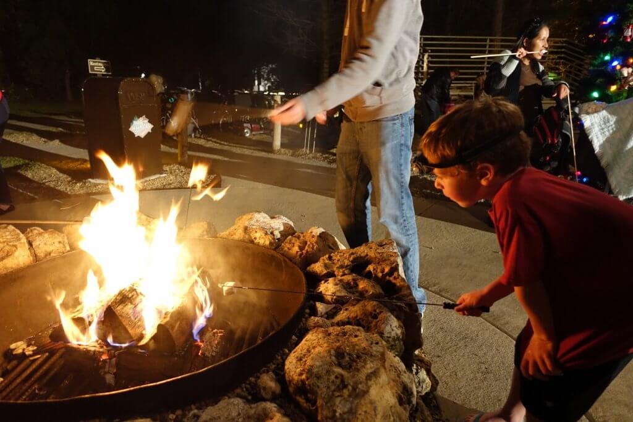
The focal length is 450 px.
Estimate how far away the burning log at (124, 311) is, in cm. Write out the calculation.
Endpoints: (123, 289), (123, 344)
Actual size ≈ 25.8 cm
Size in the image = 344 − 289 = 55 px
Distance = focal length × actual size / size in the image = 450 × 25.8 / 55 = 211.1 cm
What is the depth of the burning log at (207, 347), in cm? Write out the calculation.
Endpoints: (188, 366), (225, 334)
Actual size ≈ 24.2 cm
Size in the image = √((225 − 188)² + (366 − 334)²) = 49 px
Distance = focal length × actual size / size in the image = 450 × 24.2 / 49 = 222.2 cm
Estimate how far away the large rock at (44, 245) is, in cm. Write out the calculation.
Endpoints: (30, 246), (66, 235)
Actual size ≈ 25.4 cm
Size in the image = √((66 − 30)² + (246 − 235)²) = 38 px
Distance = focal length × actual size / size in the image = 450 × 25.4 / 38 = 300.8 cm
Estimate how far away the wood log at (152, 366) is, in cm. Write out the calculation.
Endpoints: (116, 367), (181, 368)
Actual size ≈ 29.1 cm
Size in the image = √((181 − 116)² + (368 − 367)²) = 65 px
Distance = focal length × actual size / size in the image = 450 × 29.1 / 65 = 201.5 cm
